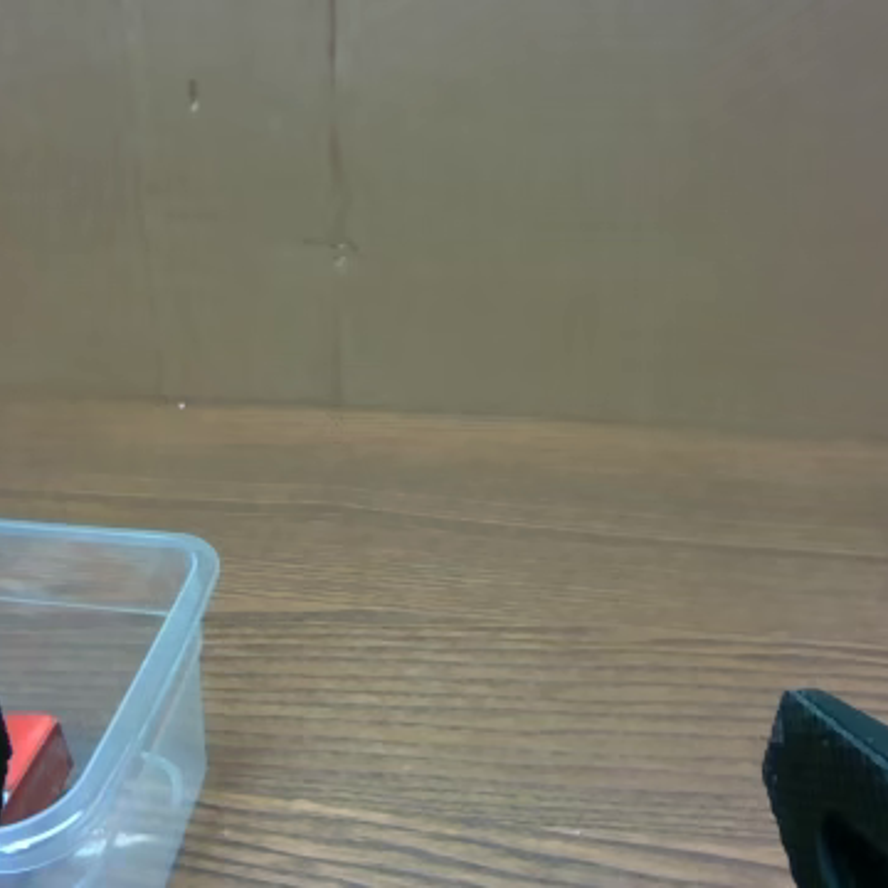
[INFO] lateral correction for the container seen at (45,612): left
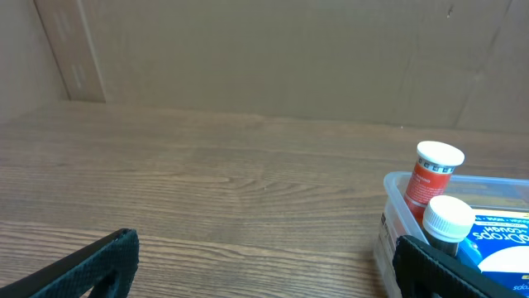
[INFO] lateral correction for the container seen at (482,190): right
